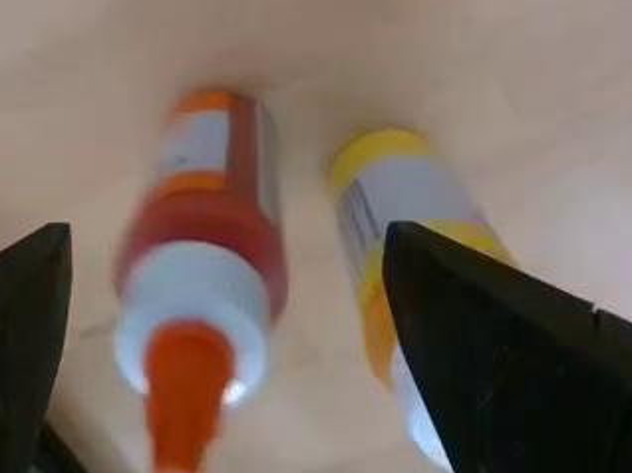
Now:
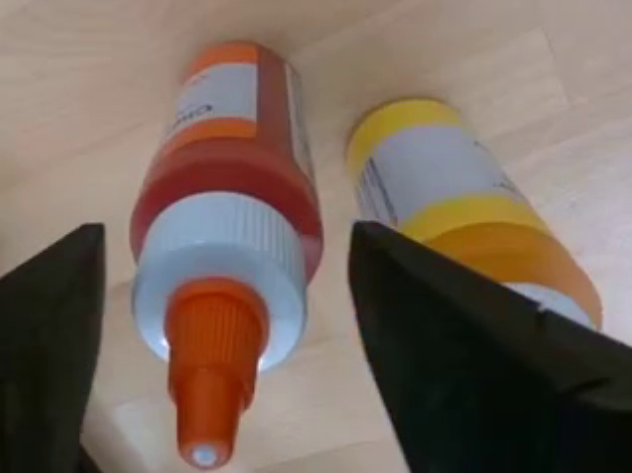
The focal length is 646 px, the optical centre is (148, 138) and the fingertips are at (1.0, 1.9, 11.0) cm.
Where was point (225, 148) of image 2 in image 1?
[197, 199]
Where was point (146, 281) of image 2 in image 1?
[127, 321]
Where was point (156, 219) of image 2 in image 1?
[136, 264]
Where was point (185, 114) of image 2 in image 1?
[163, 165]
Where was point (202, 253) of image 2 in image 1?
[176, 297]
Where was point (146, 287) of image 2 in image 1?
[127, 326]
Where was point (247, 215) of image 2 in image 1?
[216, 263]
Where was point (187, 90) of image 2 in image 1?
[167, 138]
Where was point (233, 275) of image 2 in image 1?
[203, 318]
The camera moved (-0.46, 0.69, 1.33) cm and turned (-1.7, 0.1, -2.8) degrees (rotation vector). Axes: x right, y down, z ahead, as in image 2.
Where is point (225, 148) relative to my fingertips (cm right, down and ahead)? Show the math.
Match in image 1: (197, 199)
Lens distortion: small
Without the rotation = (197, 199) rotated by (1.7, -0.1, 2.8) degrees = (193, 182)
Disparity in y = 182 - 148 = 34 px
Pixels from centre = 182 - 138 = 44 px
Depth = (focal length * move down - pixels from centre * move ahead) / disparity = (646 * 0.69 - 44 * 1.33) / 34 = (445.74 - 58.52) / 34 = 387.22 / 34 = 11.4 cm
Right of the camera = (x - centre x) * depth / focal length = (225 - 148) * 11.4 / 646 = 1.4 cm
Down from the camera = (y - centre y) * depth / focal length = (148 - 138) * 11.4 / 646 = 0.2 cm
Offset = (right, down, depth) - fingertips = (1.4, 0.2, 11.4) - (1.0, 1.9, 11.0) = (0.4, -1.7, 0.4) cm
Would closing now pinch that exact spot? maybe
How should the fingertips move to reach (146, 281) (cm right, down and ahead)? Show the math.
Match in image 1: (127, 321)
Lens distortion: small
Without the rotation = (127, 321) rotated by (1.7, -0.1, 2.8) degrees = (118, 299)
Disparity in x = 118 - 146 = -28 px
Pixels from centre = 118 - 148 = -30 px
Depth = (focal length * move right - pixels from centre * move ahead) / disparity = (646 * (-0.46) - (-30) * 1.33) / (-28) = (-297.16 - (-39.9)) / (-28) = -257.26 / (-28) = 9.2 cm
Right of the camera = (x - centre x) * depth / focal length = (146 - 148) * 9.2 / 646 = 0.0 cm
Down from the camera = (y - centre y) * depth / focal length = (281 - 138) * 9.2 / 646 = 2.0 cm
Offset = (right, down, depth) - fingertips = (0.0, 2.0, 9.2) - (1.0, 1.9, 11.0) = (-1.0, 0.1, -1.8) cm
Would closing now pinch that exact spot? yes
